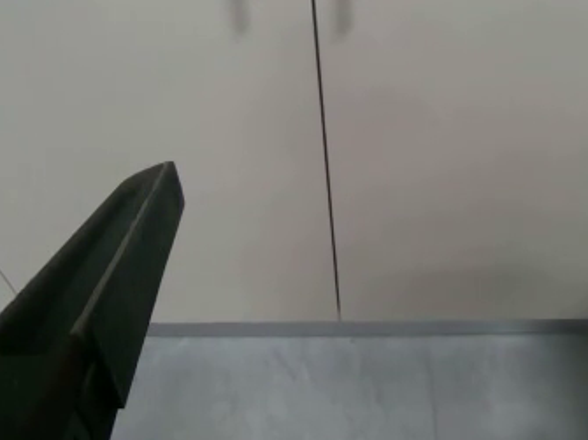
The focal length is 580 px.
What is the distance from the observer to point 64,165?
55.5 centimetres

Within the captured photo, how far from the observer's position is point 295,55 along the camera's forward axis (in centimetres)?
45.7

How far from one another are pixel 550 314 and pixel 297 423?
0.34 meters

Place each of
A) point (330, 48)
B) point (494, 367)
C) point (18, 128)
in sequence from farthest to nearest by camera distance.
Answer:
1. point (494, 367)
2. point (18, 128)
3. point (330, 48)

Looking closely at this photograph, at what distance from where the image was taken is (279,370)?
0.78 meters

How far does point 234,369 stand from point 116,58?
45.5 centimetres

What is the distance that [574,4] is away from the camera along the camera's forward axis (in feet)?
1.34

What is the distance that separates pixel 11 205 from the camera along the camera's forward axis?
1.954 feet

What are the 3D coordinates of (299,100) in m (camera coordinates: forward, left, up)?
(0.487, -0.005, 0.102)

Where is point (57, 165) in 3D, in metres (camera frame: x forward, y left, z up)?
(0.555, 0.220, 0.052)

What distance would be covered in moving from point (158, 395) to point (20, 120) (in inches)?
15.77

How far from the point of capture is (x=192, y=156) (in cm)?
53.8

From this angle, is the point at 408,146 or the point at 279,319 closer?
the point at 408,146

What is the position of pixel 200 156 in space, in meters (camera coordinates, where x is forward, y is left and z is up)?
(0.537, 0.085, 0.059)

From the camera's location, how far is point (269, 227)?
59.7cm

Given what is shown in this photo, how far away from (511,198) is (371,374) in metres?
0.33

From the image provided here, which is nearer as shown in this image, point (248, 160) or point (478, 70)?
point (478, 70)

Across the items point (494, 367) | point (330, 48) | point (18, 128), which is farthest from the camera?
point (494, 367)

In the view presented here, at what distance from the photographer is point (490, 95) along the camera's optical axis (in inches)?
18.46

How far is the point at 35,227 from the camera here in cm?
61.4

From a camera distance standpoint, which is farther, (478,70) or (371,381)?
(371,381)

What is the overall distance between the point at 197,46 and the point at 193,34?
0.01 m

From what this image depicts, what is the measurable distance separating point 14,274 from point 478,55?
0.55 metres
